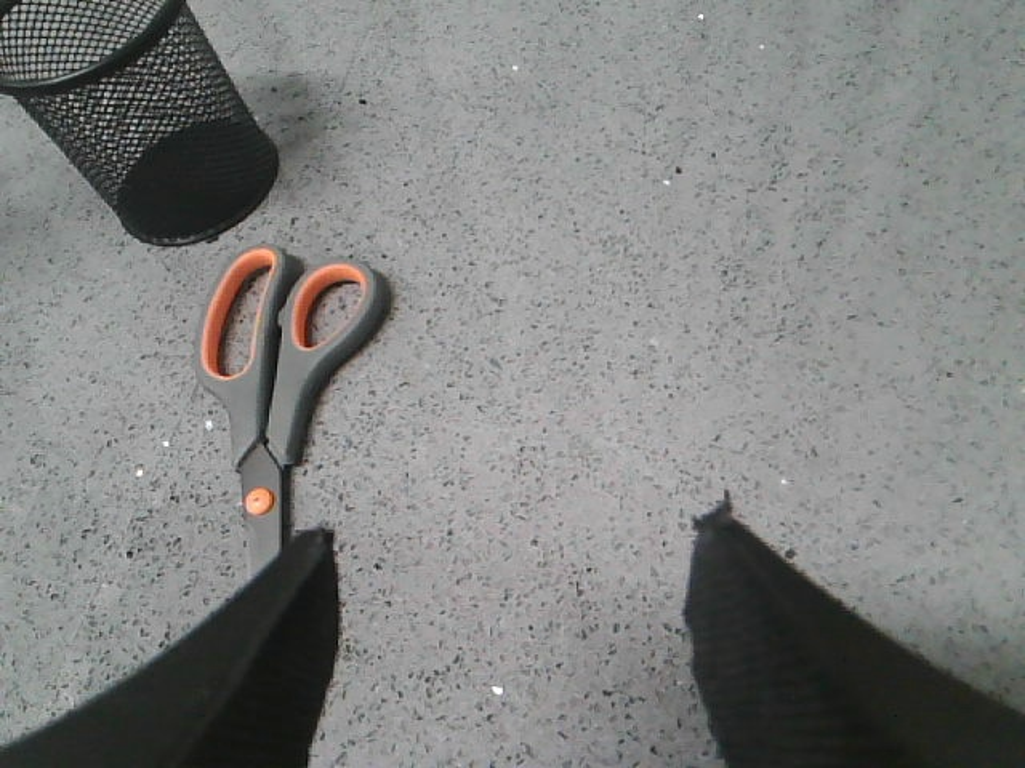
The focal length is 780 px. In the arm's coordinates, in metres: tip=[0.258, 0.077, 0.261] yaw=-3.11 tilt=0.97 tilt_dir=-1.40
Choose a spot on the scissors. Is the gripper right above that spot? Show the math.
Scissors: at (268, 399)
Going straight down, the gripper lands at: (619, 740)
Gap right in the picture ≈ -0.124 m
Gap up in the picture ≈ 0.127 m
Picture right, in the arm's axes = (cos(yaw), sin(yaw)) = (cos(-3.11), sin(-3.11)) = (-1.000, -0.032)
Picture up, in the arm's axes = (-sin(yaw), cos(yaw)) = (0.032, -1.000)
Move = gap right * picture right + gap up * picture up = -0.124 * (-1.000, -0.032) + 0.127 * (0.032, -1.000) = (0.128, -0.123) m
New position = tip + move = (0.258, 0.077) + (0.128, -0.123) = (0.386, -0.046) m
Length of the move = sqrt(0.128^2 + (-0.123)^2) = 0.178 m
Lined up (within 0.02 m)? 0.178 >= 0.02, so no
